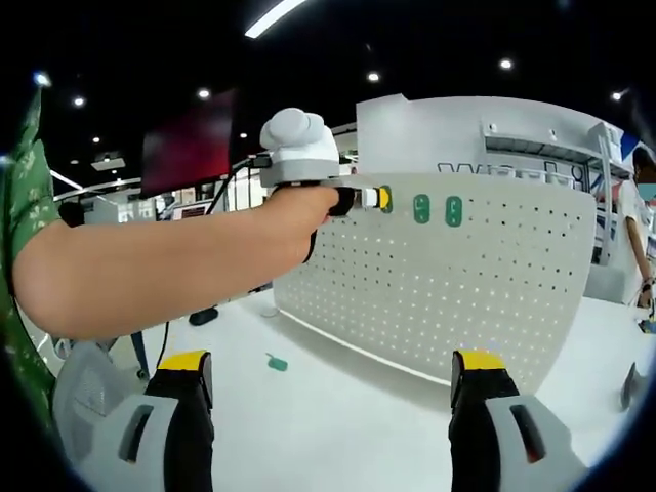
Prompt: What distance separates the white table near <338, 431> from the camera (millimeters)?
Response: Estimated at 249 millimeters.

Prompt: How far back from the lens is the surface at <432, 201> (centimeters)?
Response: Roughly 29.4 centimeters from the viewpoint.

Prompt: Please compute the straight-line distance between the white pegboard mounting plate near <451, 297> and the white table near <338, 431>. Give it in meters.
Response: Around 0.274 meters, point to point.

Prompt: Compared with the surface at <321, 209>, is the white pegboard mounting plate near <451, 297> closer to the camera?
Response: no

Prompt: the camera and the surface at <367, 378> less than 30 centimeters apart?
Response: no

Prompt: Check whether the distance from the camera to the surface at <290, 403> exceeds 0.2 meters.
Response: yes

